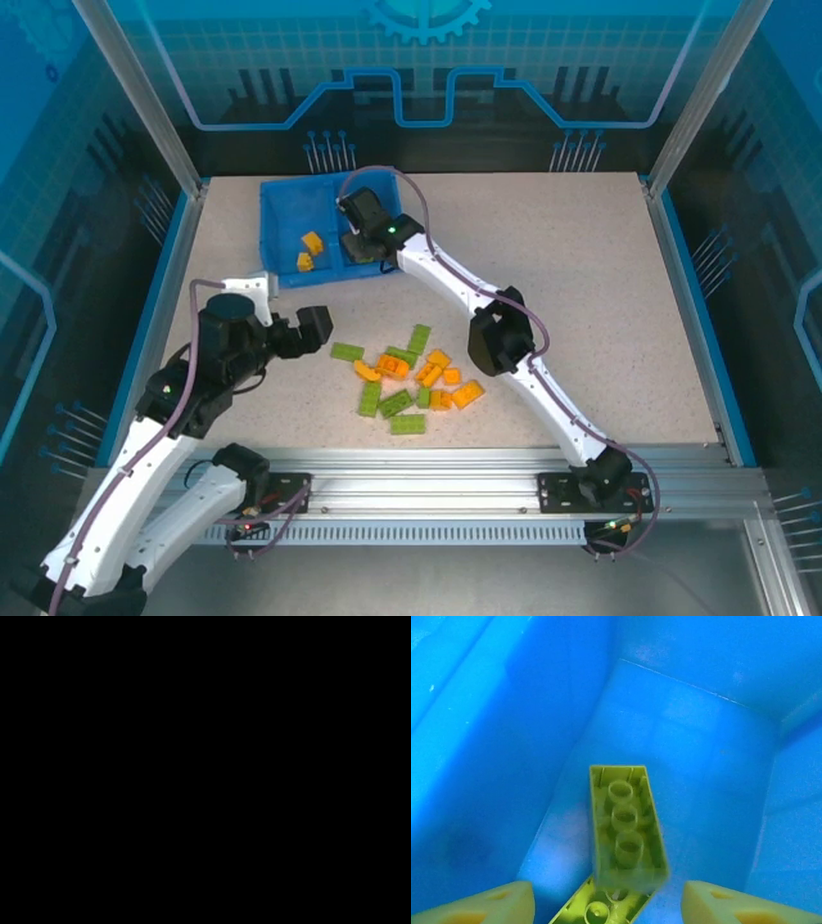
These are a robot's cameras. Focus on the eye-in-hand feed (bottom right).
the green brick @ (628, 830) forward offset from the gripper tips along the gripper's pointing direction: 4.1 centimeters
